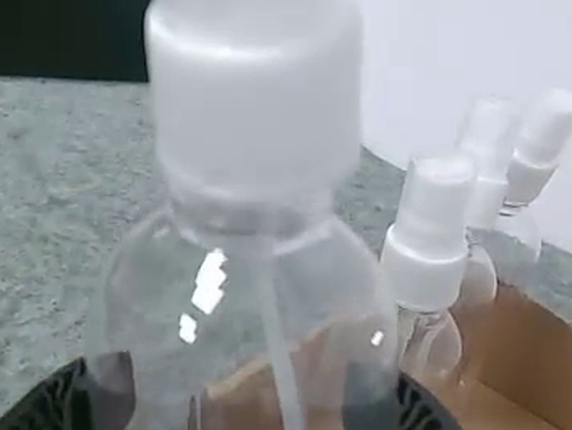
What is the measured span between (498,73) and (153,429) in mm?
441

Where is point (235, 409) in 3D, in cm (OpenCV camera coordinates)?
(-0.7, 2.6, 9.8)

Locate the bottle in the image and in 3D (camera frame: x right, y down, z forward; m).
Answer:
(239,322), at (-0.006, 0.014, 0.094)

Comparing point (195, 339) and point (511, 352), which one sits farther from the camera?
point (511, 352)

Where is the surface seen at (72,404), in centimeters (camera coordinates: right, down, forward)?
(-3.2, 2.8, 10.7)

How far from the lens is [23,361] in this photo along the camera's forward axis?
28.8 centimetres

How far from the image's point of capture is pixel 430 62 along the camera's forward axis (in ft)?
1.710

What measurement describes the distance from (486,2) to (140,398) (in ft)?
1.443

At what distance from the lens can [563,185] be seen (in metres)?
0.498

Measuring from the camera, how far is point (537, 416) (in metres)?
0.326

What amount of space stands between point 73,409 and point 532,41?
43.4 cm

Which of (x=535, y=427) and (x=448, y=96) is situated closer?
(x=535, y=427)

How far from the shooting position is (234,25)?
7.4cm

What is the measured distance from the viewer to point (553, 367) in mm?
317

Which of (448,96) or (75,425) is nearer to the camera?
(75,425)

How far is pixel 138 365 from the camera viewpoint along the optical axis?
0.098 metres

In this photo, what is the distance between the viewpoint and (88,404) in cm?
10.9

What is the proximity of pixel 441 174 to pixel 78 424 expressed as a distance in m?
0.142
